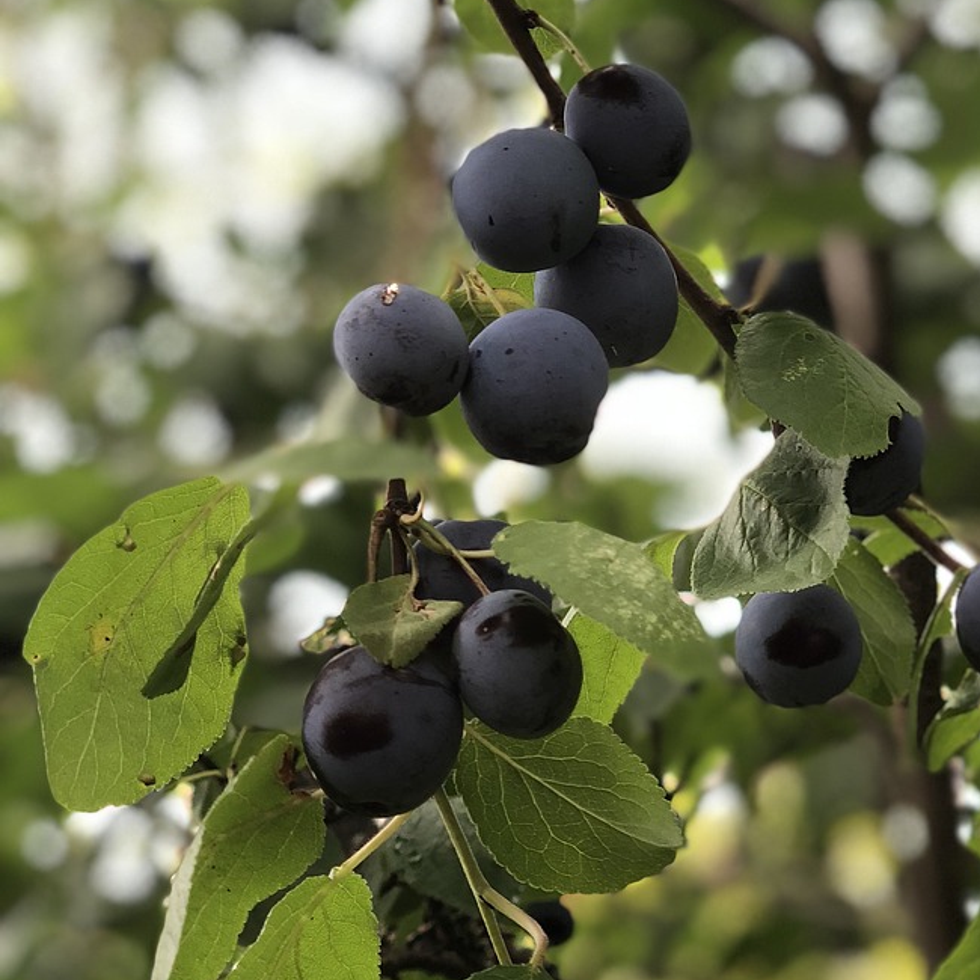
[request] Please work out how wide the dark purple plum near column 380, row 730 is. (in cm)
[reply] 2.4 centimetres
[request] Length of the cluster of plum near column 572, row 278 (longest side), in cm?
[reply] 6.4 centimetres
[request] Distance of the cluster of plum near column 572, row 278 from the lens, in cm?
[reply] 41.9 centimetres
